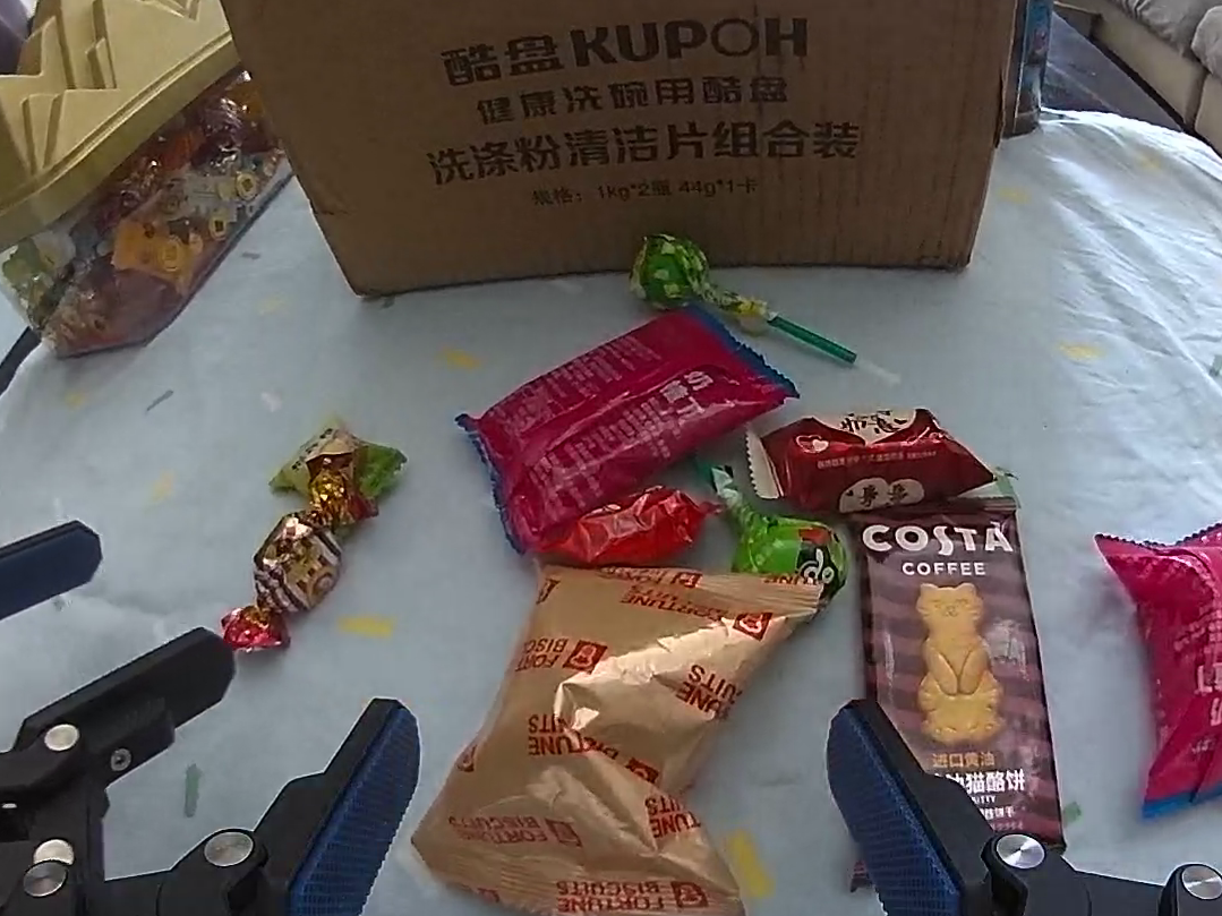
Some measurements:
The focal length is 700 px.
the Costa Coffee biscuit pack at (948,644) → the red packet at (625,429) length: 9.2 cm
the green lollipop at (682,276) → the pink packet at (1208,667) length: 18.0 cm
longest side of the red packet at (625,429): 8.1 cm
the green lollipop vs the red packet at (625,429) farther: the green lollipop
